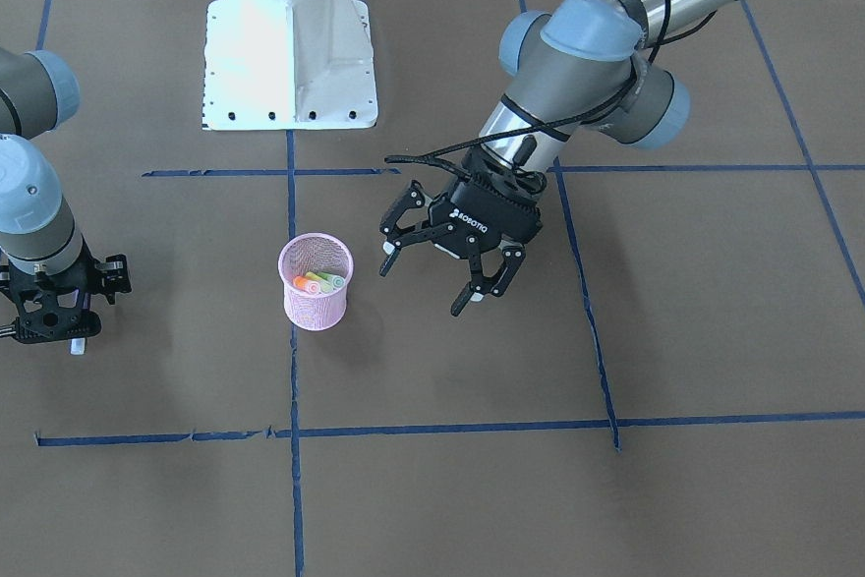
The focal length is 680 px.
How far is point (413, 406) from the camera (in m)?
0.852
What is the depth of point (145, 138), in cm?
101.3
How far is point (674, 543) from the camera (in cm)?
80.0
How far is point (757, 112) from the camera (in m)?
1.081
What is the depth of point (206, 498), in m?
0.797
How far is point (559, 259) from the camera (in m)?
0.959
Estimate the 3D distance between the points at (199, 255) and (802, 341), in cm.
83.1
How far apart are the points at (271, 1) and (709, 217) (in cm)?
69.7
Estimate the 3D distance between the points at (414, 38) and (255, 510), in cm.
80.5
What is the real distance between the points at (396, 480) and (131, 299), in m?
0.416
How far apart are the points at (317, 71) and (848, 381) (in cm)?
86.0
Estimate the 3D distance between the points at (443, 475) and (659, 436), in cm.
28.1
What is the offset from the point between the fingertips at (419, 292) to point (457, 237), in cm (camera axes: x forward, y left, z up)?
-4.9, -3.4, 5.3
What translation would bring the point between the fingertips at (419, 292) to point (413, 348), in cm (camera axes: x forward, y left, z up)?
13.2, -0.7, -6.1
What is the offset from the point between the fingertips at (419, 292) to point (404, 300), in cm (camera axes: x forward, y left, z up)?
16.5, 0.1, 0.4
